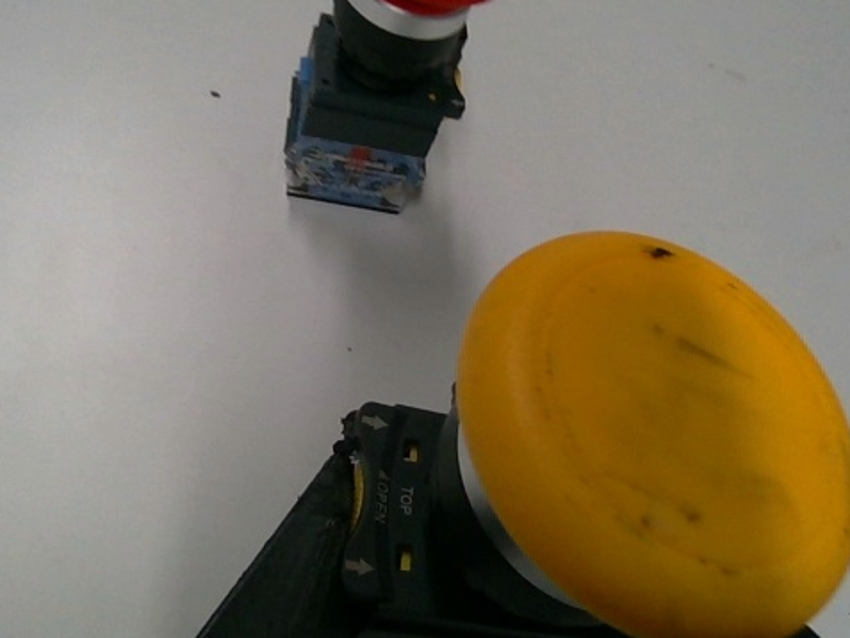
**Question:** Suppose two grippers wait at opposite side edges of the image. Which one, left or right, has the shorter reach to the yellow button at (656, 428)?
**Answer:** right

**Question:** Which side, left or right, should the arm veer to avoid clipping the yellow button at (656, 428)?
**Answer:** left

